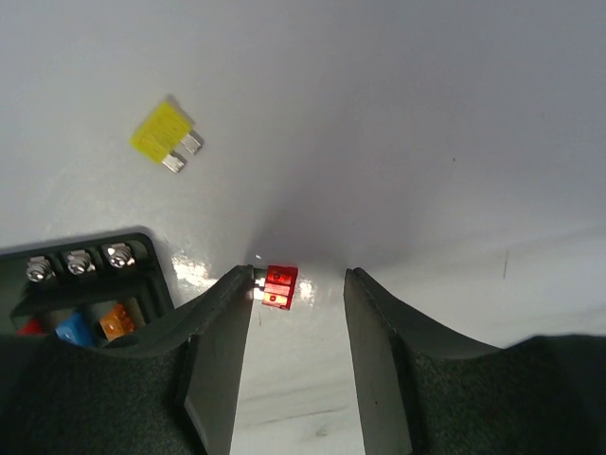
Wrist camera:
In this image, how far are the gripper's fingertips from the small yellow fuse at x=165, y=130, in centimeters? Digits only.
7.1
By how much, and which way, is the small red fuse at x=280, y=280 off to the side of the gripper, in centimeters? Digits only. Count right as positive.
-0.4
